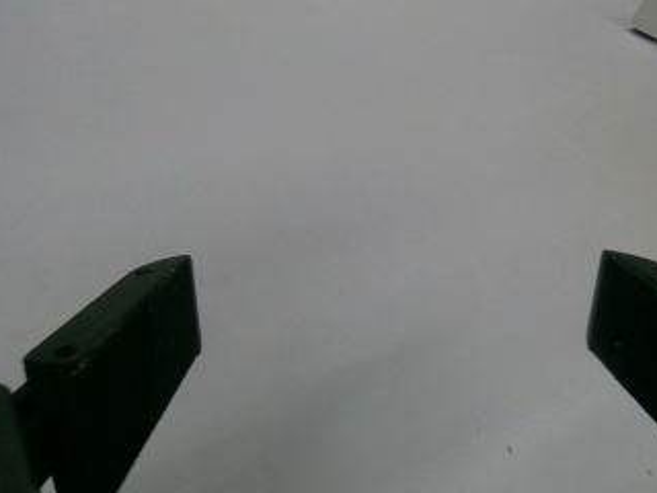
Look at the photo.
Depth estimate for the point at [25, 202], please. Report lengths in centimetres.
19.2 centimetres
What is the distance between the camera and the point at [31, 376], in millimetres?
61 millimetres
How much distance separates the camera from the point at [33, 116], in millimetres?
228 millimetres
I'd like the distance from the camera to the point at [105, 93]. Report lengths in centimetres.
24.6 centimetres
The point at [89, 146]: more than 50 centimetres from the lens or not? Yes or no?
no
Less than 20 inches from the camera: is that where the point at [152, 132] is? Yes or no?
yes
